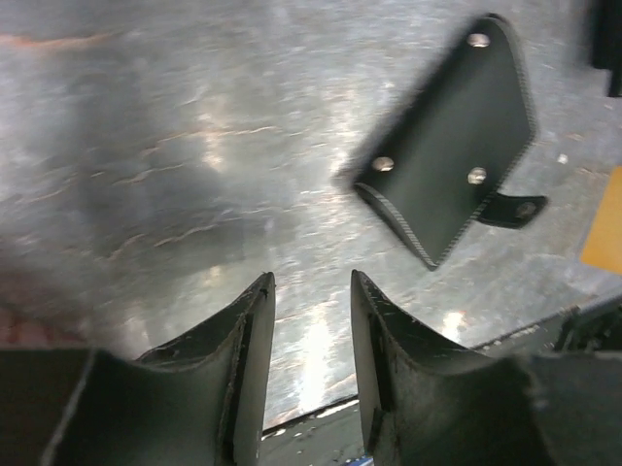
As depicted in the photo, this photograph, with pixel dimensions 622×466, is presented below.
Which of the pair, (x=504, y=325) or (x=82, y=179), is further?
(x=504, y=325)

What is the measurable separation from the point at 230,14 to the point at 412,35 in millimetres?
82

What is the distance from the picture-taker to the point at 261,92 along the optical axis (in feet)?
0.46

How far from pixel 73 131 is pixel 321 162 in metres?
0.09

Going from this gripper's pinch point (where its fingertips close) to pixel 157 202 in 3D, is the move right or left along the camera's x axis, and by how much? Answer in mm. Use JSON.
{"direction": "left", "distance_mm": 54}

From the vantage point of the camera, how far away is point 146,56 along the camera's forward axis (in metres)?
0.12

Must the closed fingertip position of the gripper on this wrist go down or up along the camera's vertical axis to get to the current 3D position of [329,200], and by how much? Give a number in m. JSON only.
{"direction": "up", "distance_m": 0.035}

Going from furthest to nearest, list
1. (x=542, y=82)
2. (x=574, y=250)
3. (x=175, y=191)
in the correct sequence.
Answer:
(x=574, y=250) > (x=542, y=82) > (x=175, y=191)

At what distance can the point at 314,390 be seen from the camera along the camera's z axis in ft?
0.71

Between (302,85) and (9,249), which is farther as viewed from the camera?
(302,85)

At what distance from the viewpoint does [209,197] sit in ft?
0.47

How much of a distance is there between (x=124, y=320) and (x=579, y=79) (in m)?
0.29

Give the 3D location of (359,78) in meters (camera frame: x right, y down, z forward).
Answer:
(0.018, -0.065, 0.159)

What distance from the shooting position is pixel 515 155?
0.21 m

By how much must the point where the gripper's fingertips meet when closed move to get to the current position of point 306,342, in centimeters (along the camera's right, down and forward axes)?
(-0.3, 3.7, 5.0)

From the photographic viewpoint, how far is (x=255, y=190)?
0.501ft

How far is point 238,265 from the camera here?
16.1cm

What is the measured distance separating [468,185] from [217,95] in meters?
0.14

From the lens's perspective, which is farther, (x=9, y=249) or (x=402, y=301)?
(x=402, y=301)

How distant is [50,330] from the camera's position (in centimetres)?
13.1

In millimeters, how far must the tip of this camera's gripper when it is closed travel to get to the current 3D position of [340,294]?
54

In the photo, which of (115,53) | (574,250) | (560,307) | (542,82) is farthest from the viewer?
(560,307)

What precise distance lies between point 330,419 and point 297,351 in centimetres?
6.7

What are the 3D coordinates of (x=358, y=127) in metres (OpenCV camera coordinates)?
(0.018, -0.047, 0.167)

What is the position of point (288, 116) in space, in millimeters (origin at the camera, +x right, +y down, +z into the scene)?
(-11, -46, 148)

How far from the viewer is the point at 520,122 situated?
0.675 feet
